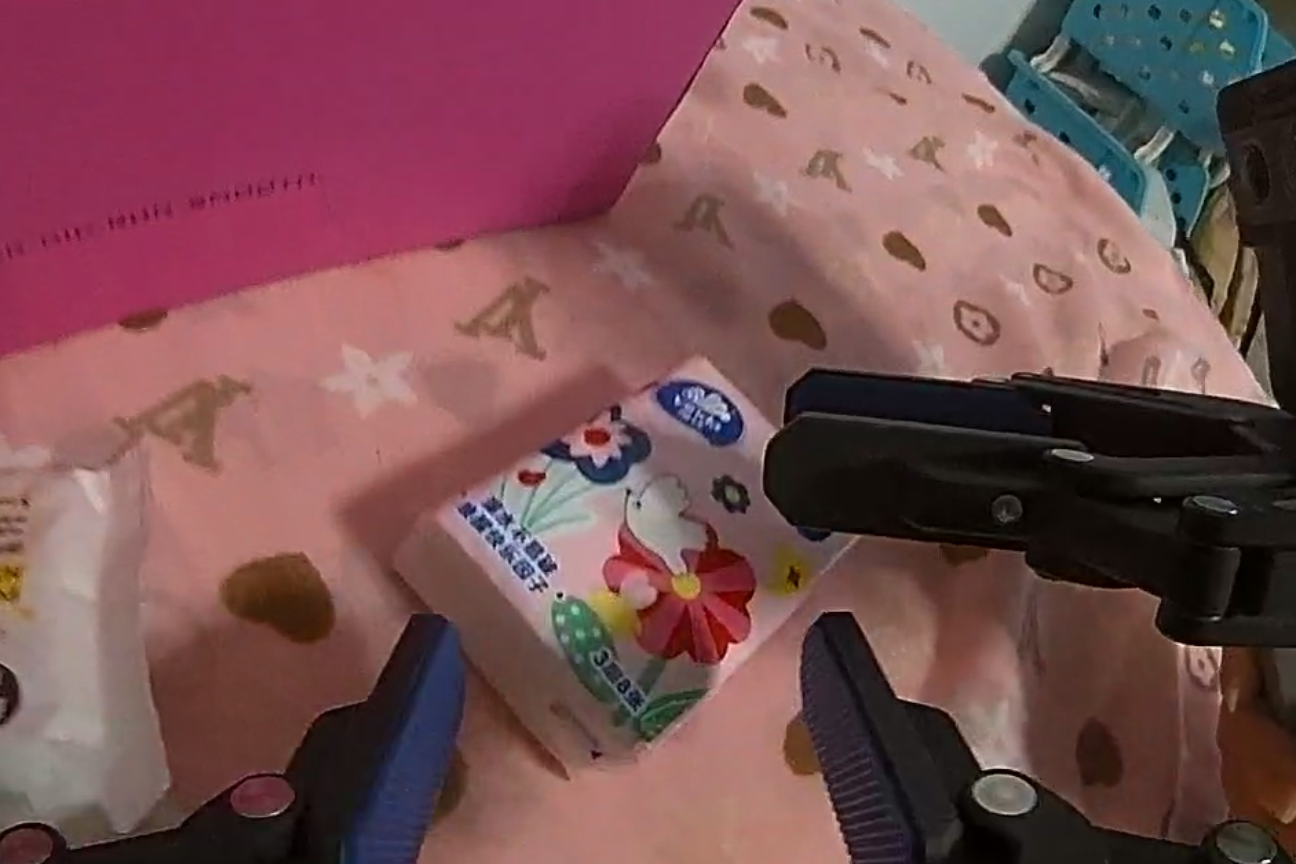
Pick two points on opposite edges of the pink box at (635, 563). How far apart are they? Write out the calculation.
Physical size ≈ 5.0 cm
Opposite edges: (544, 448), (727, 677)
Size in pixels = √((727 - 544)² + (677 - 448)²) = 293 px
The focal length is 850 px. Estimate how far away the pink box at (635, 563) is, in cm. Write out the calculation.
Distance from the camera = focal length × physical size / size in pixels = 850 × 5.0 / 293 = 14.5 cm
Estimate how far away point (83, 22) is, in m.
0.10
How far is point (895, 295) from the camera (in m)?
0.27
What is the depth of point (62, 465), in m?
0.13
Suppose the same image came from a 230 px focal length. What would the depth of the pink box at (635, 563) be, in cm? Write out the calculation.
Distance from the camera = focal length × physical size / size in pixels = 230 × 5.0 / 293 = 3.9 cm
